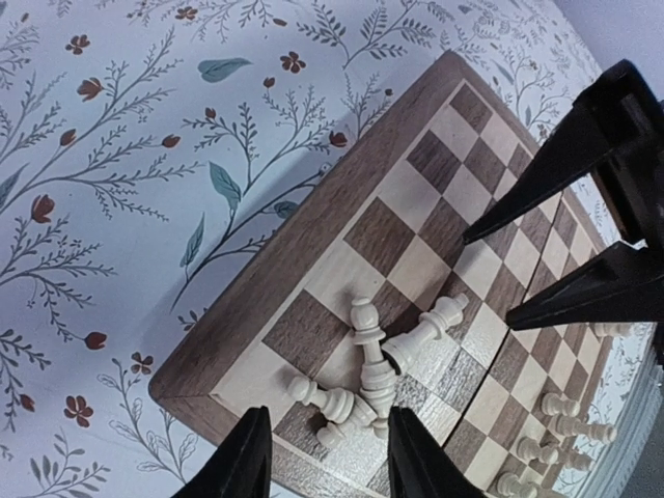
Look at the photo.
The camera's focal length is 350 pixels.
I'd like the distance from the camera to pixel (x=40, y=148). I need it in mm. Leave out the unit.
146
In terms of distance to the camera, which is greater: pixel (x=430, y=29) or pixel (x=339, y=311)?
pixel (x=430, y=29)
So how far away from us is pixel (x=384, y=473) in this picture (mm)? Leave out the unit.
156
